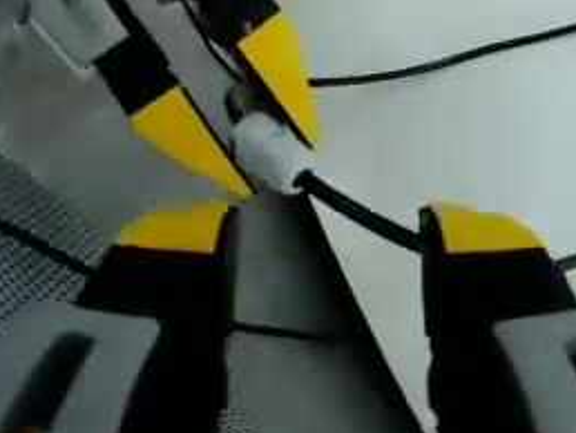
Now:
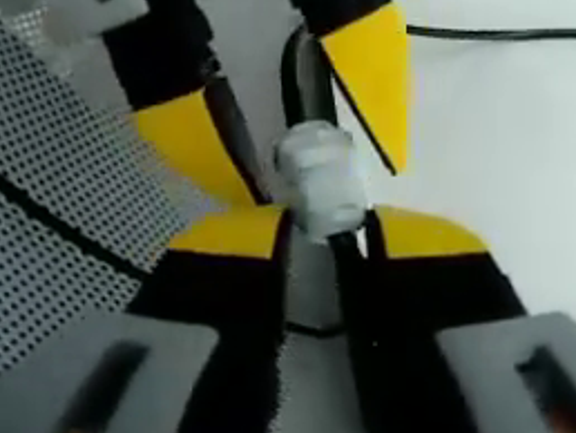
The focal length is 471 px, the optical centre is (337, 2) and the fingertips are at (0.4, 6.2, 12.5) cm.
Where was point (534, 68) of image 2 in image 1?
[460, 84]
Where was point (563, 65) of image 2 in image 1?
[485, 75]
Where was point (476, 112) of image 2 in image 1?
[416, 133]
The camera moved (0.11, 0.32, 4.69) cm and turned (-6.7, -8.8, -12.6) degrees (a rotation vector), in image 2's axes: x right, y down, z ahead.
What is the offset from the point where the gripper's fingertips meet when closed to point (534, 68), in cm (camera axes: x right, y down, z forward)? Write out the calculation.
Same point in image 1: (460, 84)
Lens distortion: too large to triangulate
Estimated depth ~ 27.9 cm
Right of the camera ~ 12.6 cm
Down from the camera ~ 4.2 cm
Offset = (right, down, depth) - fingertips = (12.6, 4.2, 27.9) - (0.4, 6.2, 12.5) = (12.2, -2.0, 15.4) cm
If I closed now, would that point be between the fingertips? no
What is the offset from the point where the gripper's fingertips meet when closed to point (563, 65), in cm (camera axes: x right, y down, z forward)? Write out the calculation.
Same point in image 1: (485, 75)
Lens distortion: too large to triangulate
Estimated depth ~ 27.5 cm
Right of the camera ~ 14.5 cm
Down from the camera ~ 4.0 cm
Offset = (right, down, depth) - fingertips = (14.5, 4.0, 27.5) - (0.4, 6.2, 12.5) = (14.1, -2.2, 15.0) cm
If I closed now, would that point be between the fingertips? no
